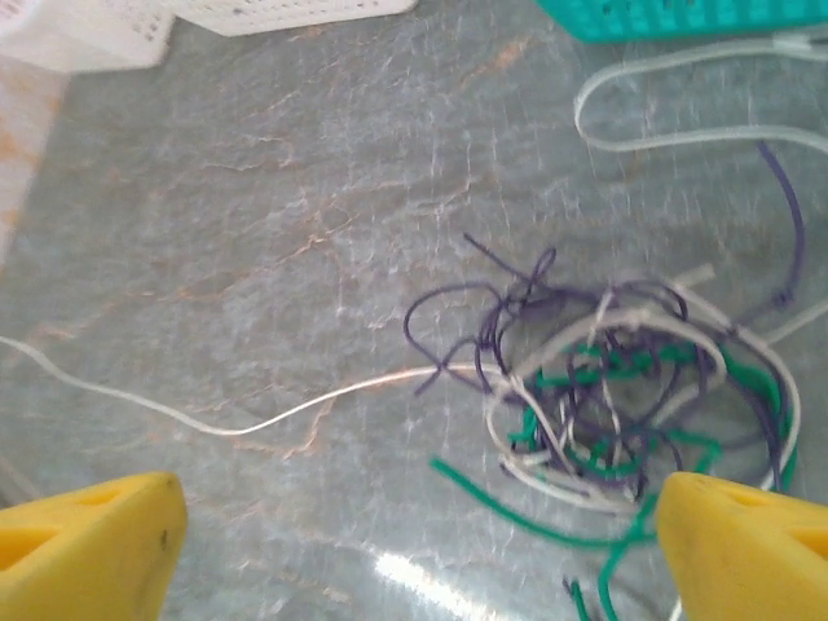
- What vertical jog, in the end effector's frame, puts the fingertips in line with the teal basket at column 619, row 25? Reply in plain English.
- Move 8.7cm up.
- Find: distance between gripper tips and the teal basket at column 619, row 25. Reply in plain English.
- About 21.5cm from the teal basket at column 619, row 25.
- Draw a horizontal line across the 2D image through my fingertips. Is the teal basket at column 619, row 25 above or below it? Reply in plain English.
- The teal basket at column 619, row 25 appears above the fingertips in the 2D image.
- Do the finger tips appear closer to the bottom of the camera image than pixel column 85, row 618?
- No.
